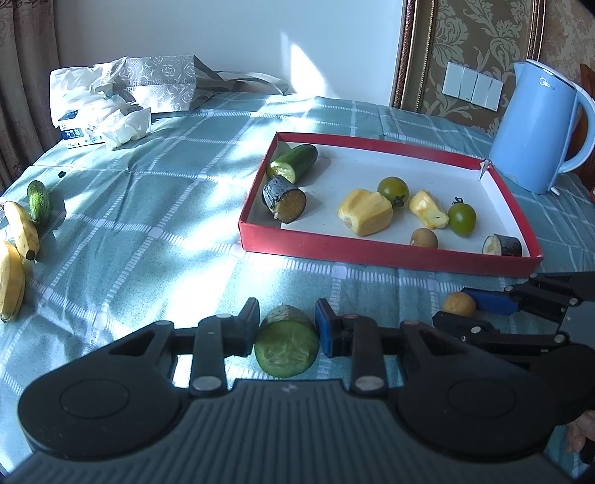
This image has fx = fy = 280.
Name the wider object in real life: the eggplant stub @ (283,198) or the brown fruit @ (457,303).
The eggplant stub
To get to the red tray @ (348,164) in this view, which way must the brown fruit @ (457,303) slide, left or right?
Left
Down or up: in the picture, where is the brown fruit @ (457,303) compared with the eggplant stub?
Down
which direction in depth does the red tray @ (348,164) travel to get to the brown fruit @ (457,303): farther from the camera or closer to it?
Closer
